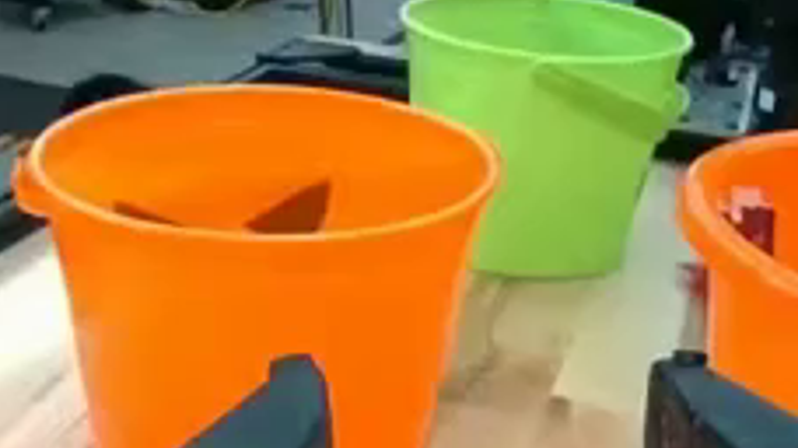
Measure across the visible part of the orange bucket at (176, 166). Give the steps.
True size ≈ 11.7 cm
Edges: (62, 256), (448, 339)
Apparent size = √((448 − 62)² + (339 − 256)²) = 395 px
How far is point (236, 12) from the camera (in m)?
4.703
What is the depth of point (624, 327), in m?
0.514
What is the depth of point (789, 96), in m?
0.706
